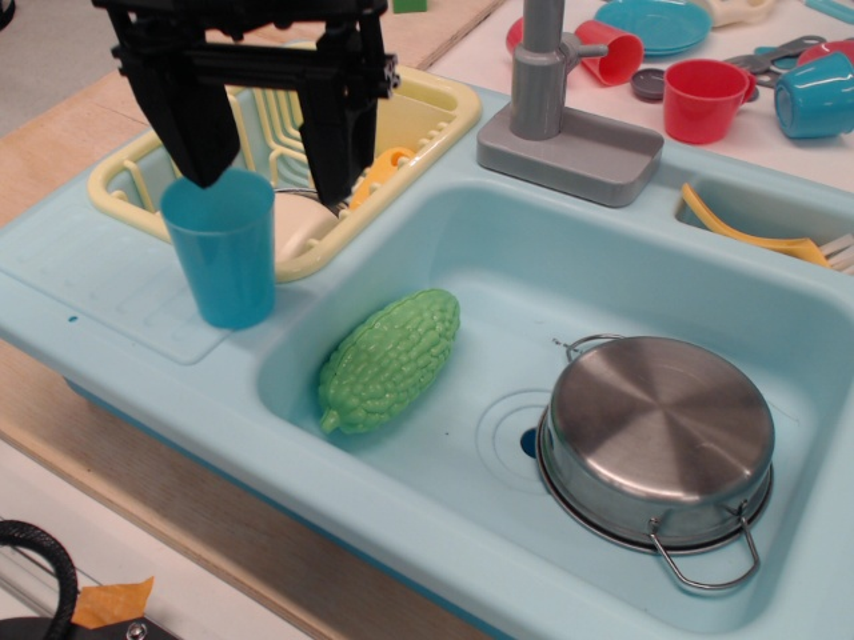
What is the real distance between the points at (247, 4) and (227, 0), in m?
0.006
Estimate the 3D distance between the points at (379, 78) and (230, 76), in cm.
5.4
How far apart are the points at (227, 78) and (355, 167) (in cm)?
5.0
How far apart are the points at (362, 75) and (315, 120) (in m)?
0.020
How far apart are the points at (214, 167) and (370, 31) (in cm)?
9.1
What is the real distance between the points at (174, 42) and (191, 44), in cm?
0.8
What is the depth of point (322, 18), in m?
0.228
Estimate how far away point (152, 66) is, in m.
0.257
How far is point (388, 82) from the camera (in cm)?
24.3
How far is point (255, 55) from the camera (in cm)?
25.4
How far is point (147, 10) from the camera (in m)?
0.246
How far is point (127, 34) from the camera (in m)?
0.267
